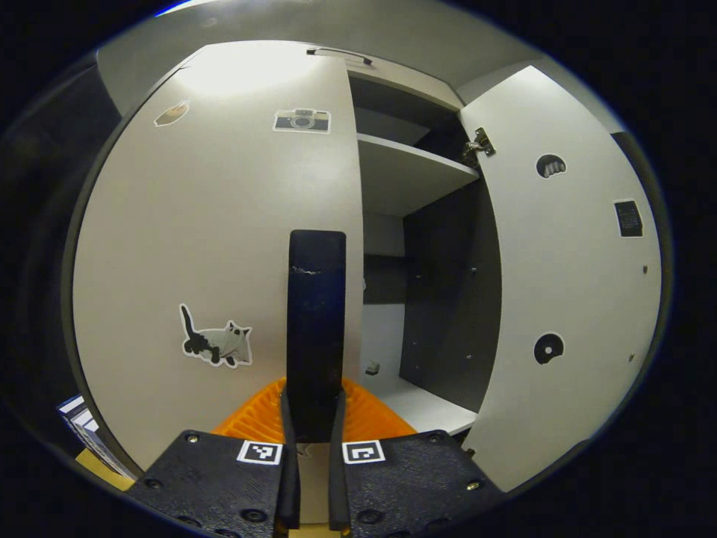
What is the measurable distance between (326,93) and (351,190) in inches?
6.49

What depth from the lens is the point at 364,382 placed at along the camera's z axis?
0.510 m

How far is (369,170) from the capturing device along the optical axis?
336mm

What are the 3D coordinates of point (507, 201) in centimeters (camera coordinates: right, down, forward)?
(21.1, -10.3, 27.1)

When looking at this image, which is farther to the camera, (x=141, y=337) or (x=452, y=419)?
(x=452, y=419)

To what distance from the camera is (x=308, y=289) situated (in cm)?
12.8

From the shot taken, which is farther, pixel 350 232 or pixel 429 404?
pixel 429 404

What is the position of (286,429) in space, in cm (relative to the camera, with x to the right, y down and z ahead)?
(-2.7, 7.8, 7.7)

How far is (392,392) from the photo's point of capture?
18.00 inches

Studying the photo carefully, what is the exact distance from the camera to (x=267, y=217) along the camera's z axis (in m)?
0.163

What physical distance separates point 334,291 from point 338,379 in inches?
2.32

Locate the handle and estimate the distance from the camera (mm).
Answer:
(314, 314), 128 mm

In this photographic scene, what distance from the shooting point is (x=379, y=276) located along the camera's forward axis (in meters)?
0.554

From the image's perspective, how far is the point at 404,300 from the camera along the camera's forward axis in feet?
1.868

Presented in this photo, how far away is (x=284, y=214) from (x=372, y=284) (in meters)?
0.398

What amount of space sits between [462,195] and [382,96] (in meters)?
0.237

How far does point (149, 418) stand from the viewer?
0.101 m

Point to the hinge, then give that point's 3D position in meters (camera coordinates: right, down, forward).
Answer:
(477, 143), at (0.201, -0.220, 0.297)

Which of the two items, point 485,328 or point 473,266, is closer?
point 485,328
